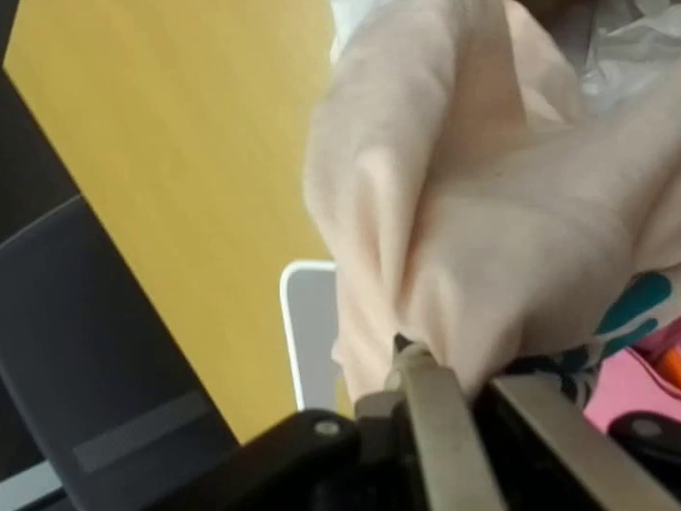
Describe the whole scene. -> A gripper at the bottom of the view is at a pale peach cloth bunched up over a yellowish-brown table. A grey item with a white rim is partly hidden beside the cloth, and some patterned and bright pink items are at the right. Dark objects, one of which looks like a chair, are off the table's edge at the left.
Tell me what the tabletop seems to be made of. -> The tabletop seems to be made of wood or a wood-look laminate.
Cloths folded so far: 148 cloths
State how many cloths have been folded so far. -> 148 cloths
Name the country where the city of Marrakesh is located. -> Marrakesh is located in Morocco.
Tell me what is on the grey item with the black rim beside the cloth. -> Its rim is white, not black.
Answer this for the image: the cloth near x=537, y=212 closer to the camera than the point at x=241, y=183? -> yes
